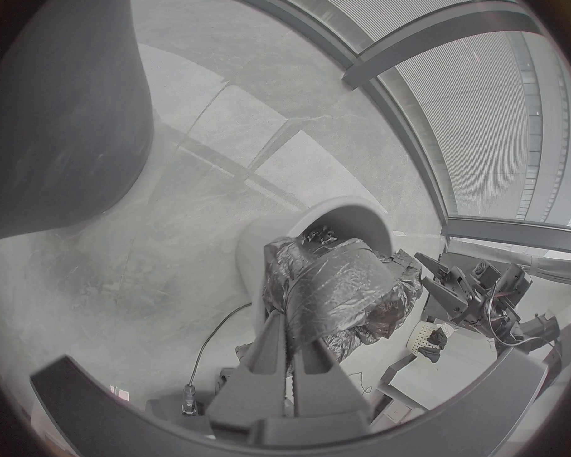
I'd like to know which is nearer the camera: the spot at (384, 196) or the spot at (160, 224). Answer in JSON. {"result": "spot at (160, 224)"}
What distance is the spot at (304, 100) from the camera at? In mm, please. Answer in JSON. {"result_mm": 395}
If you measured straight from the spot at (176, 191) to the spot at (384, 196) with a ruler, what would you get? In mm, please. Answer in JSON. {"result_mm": 706}
